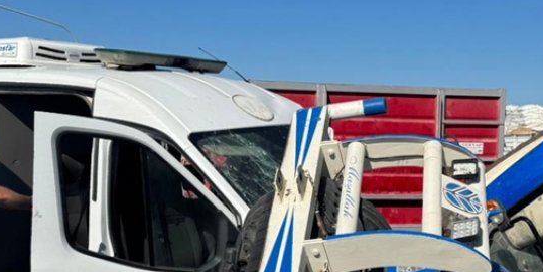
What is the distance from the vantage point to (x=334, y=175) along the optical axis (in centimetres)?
377

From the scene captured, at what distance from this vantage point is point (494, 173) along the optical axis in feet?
18.7

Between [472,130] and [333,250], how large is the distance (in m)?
9.91

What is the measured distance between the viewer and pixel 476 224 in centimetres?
329

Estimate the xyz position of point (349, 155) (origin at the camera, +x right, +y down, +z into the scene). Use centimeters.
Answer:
(32, 8, 364)

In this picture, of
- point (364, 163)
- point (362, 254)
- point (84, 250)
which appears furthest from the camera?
point (84, 250)

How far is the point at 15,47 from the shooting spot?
656 cm

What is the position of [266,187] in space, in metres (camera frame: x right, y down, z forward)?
(-0.03, 0.31, 5.32)

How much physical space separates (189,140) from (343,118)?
1.64 m

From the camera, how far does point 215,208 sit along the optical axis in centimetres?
514

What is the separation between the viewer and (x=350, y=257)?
2856 mm

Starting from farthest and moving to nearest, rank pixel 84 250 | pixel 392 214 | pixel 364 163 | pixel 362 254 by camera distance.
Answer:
pixel 392 214, pixel 84 250, pixel 364 163, pixel 362 254

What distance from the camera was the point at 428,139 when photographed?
3.90m

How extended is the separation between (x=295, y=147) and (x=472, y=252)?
1085 millimetres

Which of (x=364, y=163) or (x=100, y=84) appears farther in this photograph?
(x=100, y=84)

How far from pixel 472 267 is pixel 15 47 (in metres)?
4.57

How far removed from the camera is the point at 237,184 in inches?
204

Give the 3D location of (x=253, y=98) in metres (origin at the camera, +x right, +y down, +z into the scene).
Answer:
(-0.12, -0.26, 6.34)

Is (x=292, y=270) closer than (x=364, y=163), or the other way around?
(x=292, y=270)

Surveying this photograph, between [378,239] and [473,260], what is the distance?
1.09ft

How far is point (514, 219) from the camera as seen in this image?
5.49m

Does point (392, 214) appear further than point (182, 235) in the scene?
Yes

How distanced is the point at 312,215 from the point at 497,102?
9.62m
